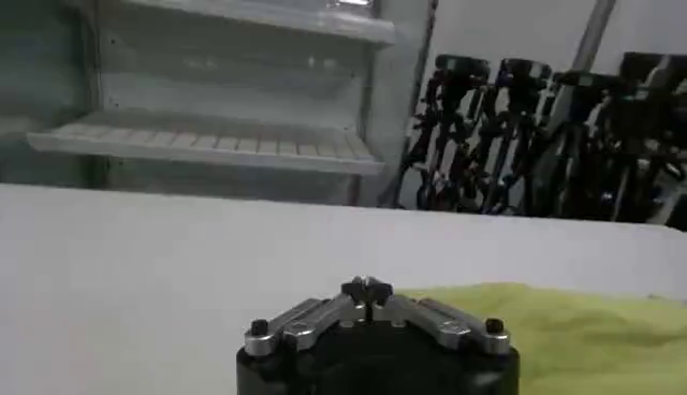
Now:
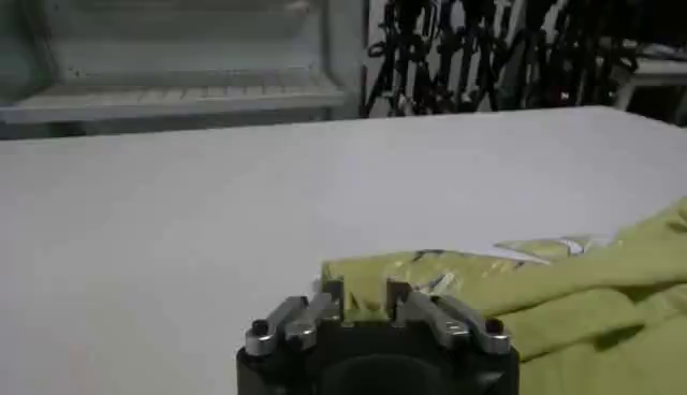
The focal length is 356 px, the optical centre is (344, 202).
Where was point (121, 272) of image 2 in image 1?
out of view
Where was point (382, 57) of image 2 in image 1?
[420, 130]
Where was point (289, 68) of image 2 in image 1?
[324, 127]
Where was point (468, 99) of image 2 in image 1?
[502, 183]
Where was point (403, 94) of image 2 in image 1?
[438, 171]
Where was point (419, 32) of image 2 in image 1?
[462, 113]
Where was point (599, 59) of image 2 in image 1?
[642, 161]
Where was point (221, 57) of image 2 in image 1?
[260, 108]
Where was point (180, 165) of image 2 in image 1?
[201, 247]
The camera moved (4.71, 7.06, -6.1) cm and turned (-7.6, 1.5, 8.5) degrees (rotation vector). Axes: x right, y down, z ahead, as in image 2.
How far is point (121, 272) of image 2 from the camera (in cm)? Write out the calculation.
Match in image 1: out of view, so can't triangulate
Estimated depth ≈ 28.8 cm
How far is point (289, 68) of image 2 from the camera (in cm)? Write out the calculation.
Match in image 1: (324, 127)
Lens distortion: small
With the camera's turn undone = (324, 127) rotated by (7.6, -1.5, -8.5) degrees = (299, 81)
Shift in y = 81 − 68 = 13 px
Pixels from centre = 81 − 202 = -121 px
Depth = (focal length × move down − pixels from centre × move ahead) ÷ shift = (356 × 7.06 − (-121) × (-6.1)) ÷ 13 = (2513.36 − 738.1) ÷ 13 = 1775.26 ÷ 13 = 136.6 cm
